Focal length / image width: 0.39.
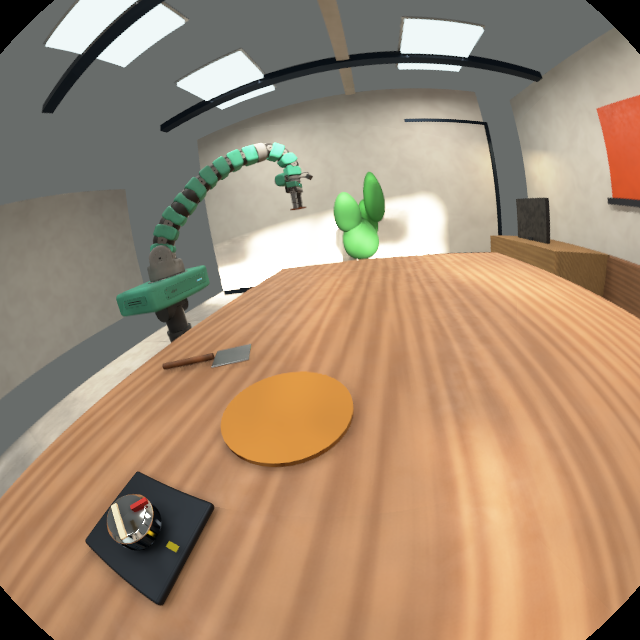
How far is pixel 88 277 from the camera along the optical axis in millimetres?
3849

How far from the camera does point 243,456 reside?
269mm

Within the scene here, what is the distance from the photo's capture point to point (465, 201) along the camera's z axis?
327.7 centimetres

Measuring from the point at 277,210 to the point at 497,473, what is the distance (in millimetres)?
4386

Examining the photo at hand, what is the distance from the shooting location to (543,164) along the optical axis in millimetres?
2257

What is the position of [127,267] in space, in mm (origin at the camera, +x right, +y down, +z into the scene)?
(-4921, -1342, 4994)

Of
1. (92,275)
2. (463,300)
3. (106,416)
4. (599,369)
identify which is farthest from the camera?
(92,275)

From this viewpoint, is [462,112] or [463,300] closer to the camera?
[463,300]

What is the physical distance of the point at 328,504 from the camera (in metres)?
0.205

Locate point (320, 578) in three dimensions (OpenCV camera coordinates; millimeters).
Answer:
(0, 217, 130)

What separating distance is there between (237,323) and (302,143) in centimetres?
395.3

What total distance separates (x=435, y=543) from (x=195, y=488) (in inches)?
10.47

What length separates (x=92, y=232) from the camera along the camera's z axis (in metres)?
3.834

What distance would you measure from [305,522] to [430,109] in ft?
15.703

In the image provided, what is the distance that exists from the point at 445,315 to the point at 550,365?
30.3 cm

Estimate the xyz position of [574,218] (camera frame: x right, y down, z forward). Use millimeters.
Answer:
(3516, -1402, 1960)

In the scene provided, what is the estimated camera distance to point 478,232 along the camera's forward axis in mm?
3418

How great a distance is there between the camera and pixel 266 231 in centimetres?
414.3

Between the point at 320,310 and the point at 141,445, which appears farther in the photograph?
the point at 320,310

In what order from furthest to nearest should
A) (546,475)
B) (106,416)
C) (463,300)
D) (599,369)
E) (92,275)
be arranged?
(92,275)
(463,300)
(106,416)
(599,369)
(546,475)

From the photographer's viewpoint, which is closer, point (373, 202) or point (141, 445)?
point (141, 445)

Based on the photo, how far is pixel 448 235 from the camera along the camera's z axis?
3566 millimetres

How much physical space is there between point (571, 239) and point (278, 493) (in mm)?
4307
